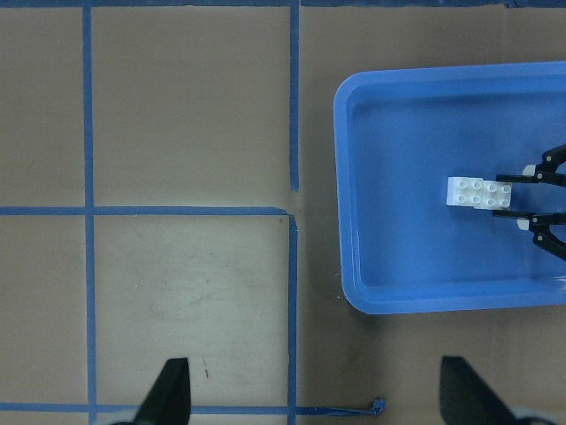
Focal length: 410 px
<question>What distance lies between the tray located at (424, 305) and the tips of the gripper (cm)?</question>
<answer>approx 33.0 centimetres</answer>
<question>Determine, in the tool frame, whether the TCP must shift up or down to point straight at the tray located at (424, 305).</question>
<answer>down</answer>
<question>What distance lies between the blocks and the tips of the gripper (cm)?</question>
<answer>approx 36.5 centimetres</answer>
